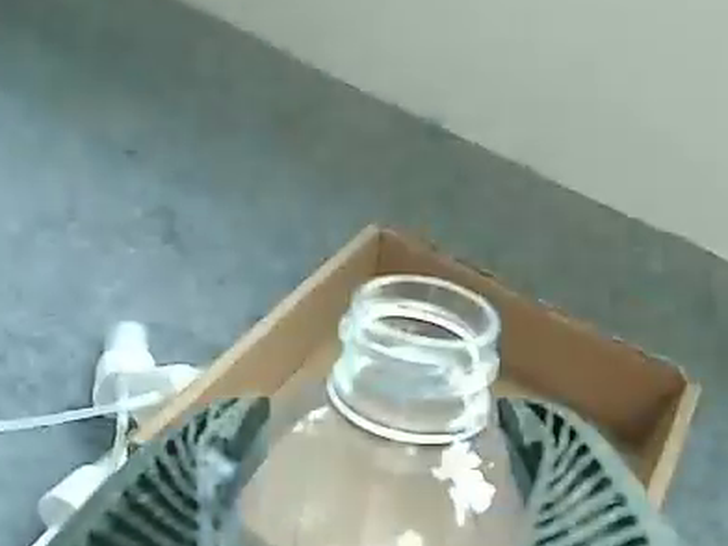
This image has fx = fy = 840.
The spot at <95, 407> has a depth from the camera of 32.2 cm.
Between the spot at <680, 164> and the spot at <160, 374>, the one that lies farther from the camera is the spot at <680, 164>.
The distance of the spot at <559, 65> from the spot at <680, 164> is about 8.6 cm.
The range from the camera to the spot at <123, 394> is 31.2 cm.
